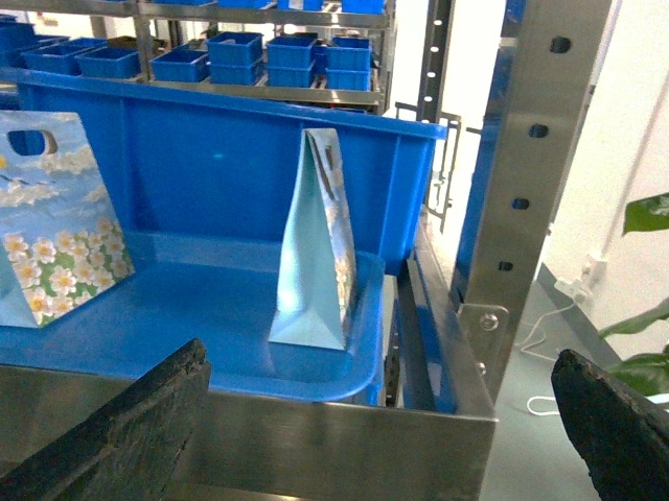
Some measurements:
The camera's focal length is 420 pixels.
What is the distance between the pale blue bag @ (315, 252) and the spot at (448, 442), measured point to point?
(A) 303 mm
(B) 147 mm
B
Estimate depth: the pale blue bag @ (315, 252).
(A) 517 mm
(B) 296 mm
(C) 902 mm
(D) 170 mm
B
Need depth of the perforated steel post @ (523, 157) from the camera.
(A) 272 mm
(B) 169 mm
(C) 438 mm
A
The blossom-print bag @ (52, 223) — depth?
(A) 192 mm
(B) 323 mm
B
